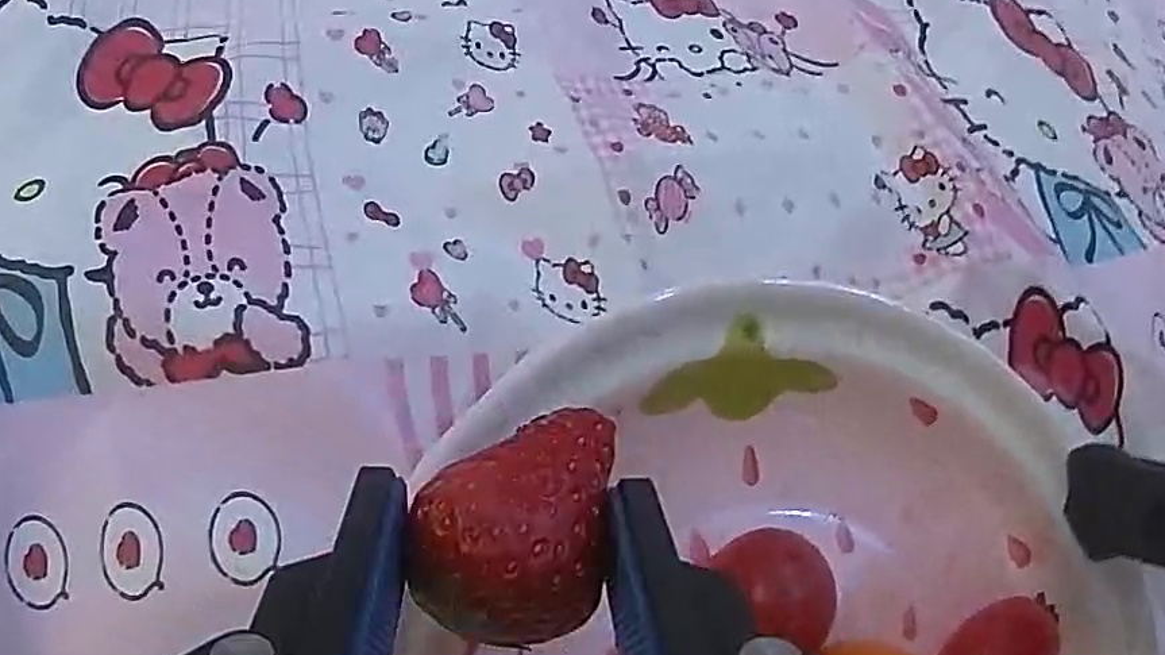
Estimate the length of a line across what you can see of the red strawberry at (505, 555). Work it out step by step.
True span: about 3.2 cm
Edge pixels: (498, 645), (516, 432)
Span in the image = sqrt((516 - 498)^2 + (645 - 432)^2) = 214 px
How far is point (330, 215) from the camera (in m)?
0.185
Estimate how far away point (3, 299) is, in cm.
15.3
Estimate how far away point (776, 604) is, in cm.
14.6
